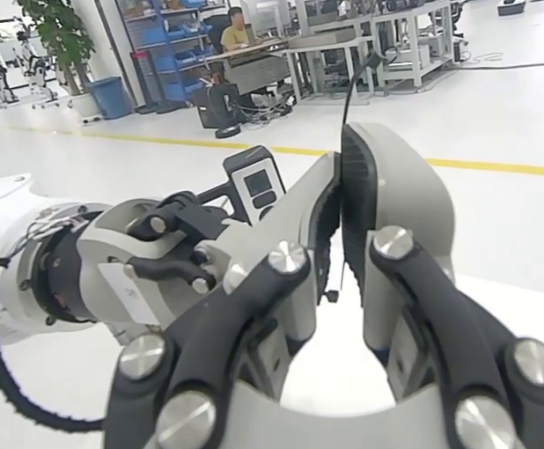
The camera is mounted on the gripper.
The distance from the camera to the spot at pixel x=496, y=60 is 373 cm.
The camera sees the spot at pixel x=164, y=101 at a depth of 505 cm.
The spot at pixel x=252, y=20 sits 387 cm from the camera.
